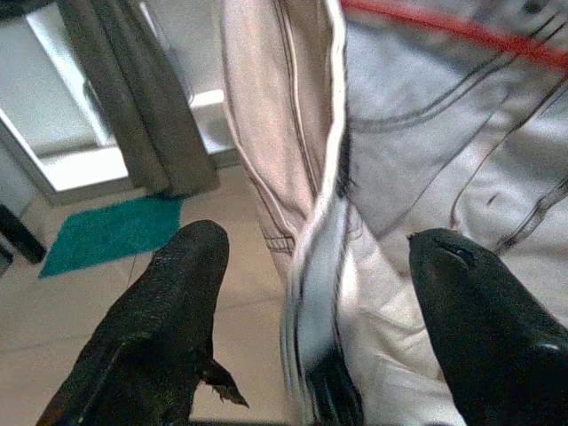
### how far is it the surface at (473, 362) to the surface at (122, 89)
1. 65 centimeters
2. 121 centimeters
2

### What depth does the camera see the surface at (510, 379) at?
1. 1 centimeter
2. 2 centimeters
3. 4 centimeters
4. 6 centimeters
4

### Tell me the distance between the camera and the surface at (122, 89).
1. 108 centimeters
2. 170 centimeters
1

### What's the distance from my viewpoint to the surface at (426, 314)?
1. 9 centimeters
2. 6 centimeters
1

### Compared with the surface at (514, 130), is the surface at (145, 79) closer to the camera?
1. No
2. Yes
1

